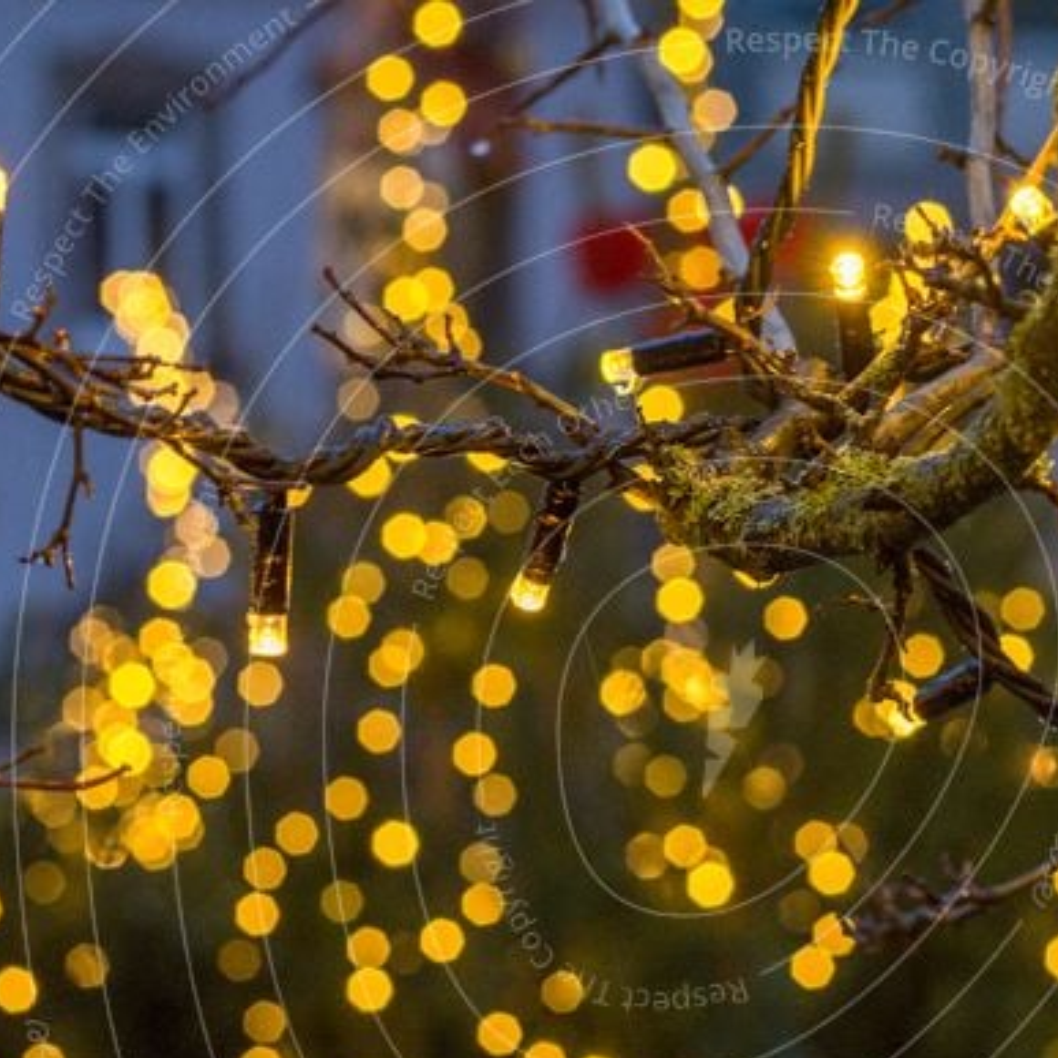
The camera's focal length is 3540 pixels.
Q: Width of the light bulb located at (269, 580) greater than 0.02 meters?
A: No.
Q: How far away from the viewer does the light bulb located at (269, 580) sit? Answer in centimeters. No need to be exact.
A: Around 93 centimeters.
